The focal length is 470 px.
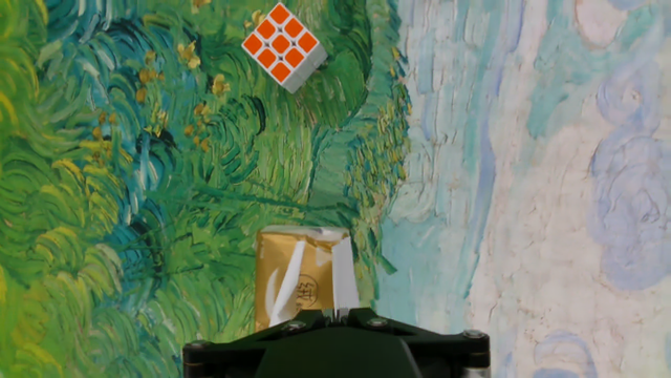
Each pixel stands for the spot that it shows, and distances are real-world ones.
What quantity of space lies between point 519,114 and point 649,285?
0.216m

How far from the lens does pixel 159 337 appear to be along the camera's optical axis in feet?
1.782

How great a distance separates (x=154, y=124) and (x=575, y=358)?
1.686 ft

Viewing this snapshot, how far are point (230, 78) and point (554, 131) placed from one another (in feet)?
1.123

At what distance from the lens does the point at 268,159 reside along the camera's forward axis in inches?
20.26

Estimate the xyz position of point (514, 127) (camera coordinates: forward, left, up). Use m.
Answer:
(0.483, -0.178, 0.069)

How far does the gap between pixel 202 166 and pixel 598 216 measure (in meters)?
0.418

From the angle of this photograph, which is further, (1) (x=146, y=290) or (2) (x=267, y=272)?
(1) (x=146, y=290)

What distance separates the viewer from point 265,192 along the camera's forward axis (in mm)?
518

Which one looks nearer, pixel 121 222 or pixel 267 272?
pixel 267 272

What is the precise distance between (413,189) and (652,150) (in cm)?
23.7

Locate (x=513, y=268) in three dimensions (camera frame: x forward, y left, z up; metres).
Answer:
(0.493, -0.180, -0.075)

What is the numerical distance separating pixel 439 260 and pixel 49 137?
45.8cm

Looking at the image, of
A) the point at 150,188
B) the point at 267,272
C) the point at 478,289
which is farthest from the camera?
the point at 150,188

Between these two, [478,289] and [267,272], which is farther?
[478,289]

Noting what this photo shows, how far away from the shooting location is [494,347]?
50.1 centimetres

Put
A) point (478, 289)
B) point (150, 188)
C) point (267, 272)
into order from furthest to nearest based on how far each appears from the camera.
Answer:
point (150, 188), point (478, 289), point (267, 272)

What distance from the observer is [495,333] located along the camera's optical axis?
50.1 cm

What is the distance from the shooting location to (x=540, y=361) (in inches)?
19.56

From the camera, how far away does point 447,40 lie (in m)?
0.485

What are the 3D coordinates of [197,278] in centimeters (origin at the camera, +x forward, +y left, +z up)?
(53.3, 16.0, -9.3)

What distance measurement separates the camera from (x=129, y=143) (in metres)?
0.532

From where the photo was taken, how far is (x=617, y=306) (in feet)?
1.590
